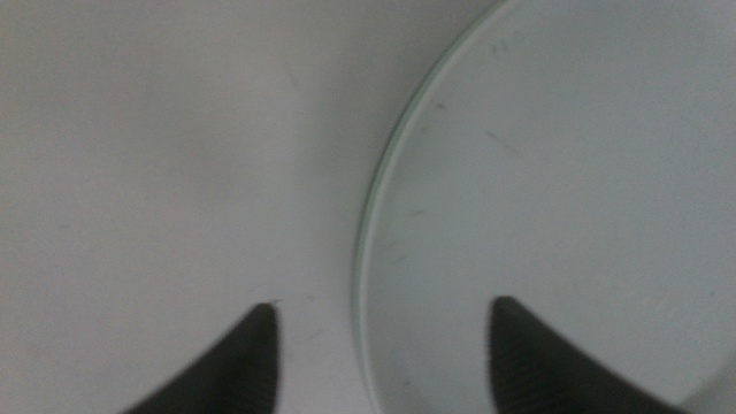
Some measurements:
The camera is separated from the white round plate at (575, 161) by 7.1 inches.
